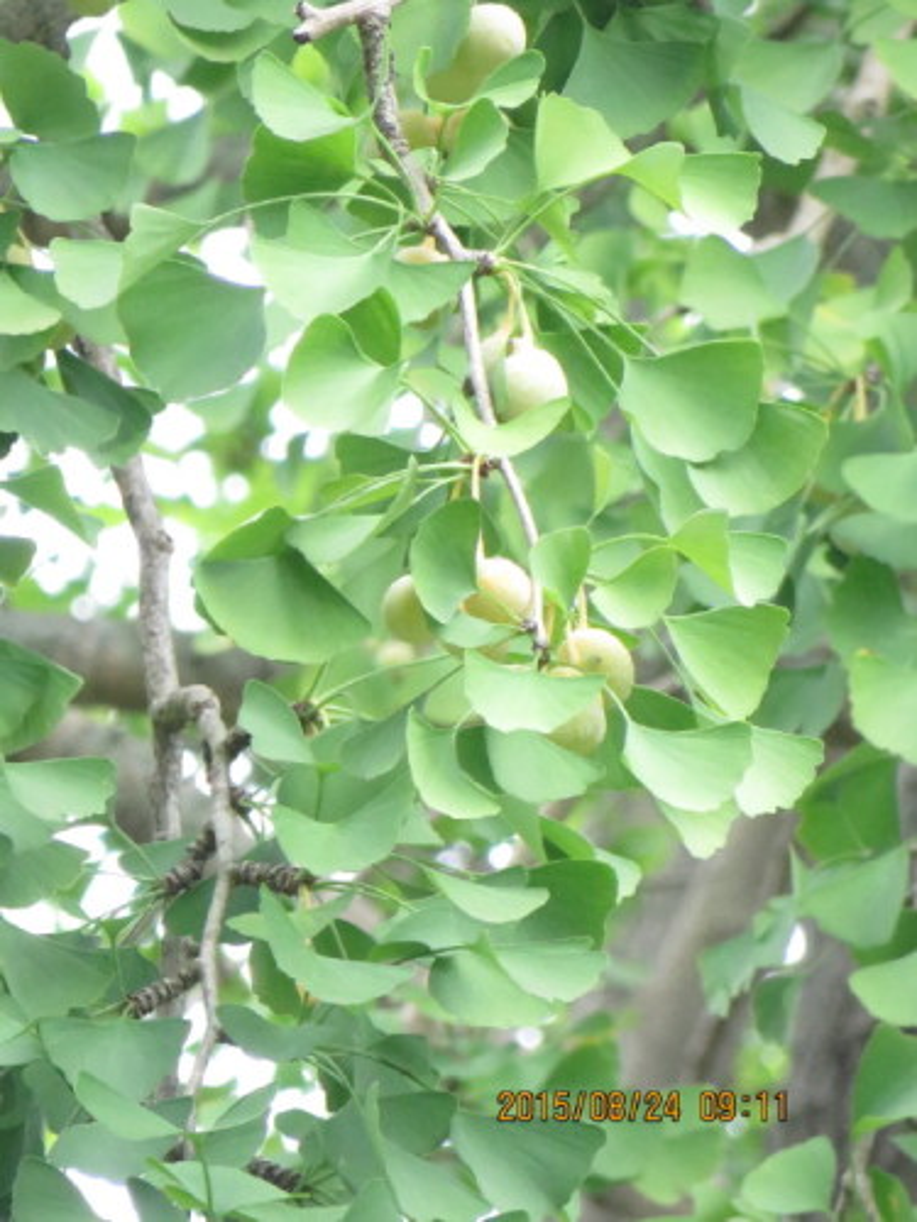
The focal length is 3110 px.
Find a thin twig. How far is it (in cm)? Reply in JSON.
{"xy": [446, 243], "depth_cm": 101.7}
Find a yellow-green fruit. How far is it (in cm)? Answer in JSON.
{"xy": [580, 724], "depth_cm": 98.1}
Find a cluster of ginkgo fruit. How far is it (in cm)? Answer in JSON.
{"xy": [514, 612], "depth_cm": 99.4}
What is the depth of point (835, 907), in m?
1.432
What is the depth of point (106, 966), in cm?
109.9
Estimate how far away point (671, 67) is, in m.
1.182
